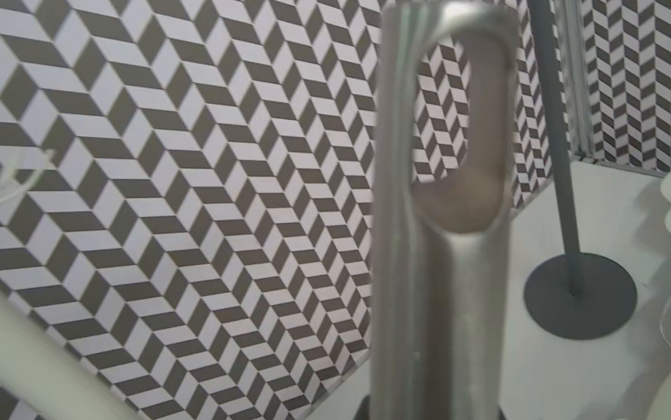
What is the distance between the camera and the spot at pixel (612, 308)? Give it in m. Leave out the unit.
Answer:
0.434
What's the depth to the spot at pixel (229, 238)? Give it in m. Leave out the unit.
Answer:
0.455
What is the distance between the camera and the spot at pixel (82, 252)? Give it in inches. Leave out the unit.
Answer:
15.8
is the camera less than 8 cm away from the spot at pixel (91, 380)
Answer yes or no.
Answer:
No.
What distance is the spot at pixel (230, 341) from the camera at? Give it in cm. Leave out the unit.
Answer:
48.8
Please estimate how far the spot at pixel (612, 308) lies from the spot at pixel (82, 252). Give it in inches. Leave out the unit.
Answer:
22.0
